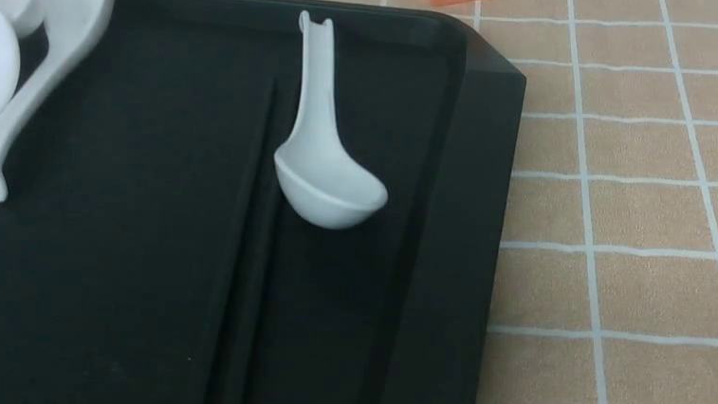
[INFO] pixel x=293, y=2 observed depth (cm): 40.2
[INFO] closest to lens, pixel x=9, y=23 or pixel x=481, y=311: pixel x=481, y=311
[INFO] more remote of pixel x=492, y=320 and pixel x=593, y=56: pixel x=593, y=56
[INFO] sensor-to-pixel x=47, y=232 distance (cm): 31.9
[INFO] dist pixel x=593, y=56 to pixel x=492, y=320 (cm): 16.4
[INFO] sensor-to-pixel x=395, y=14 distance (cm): 39.0
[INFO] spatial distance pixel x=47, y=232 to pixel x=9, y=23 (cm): 9.6
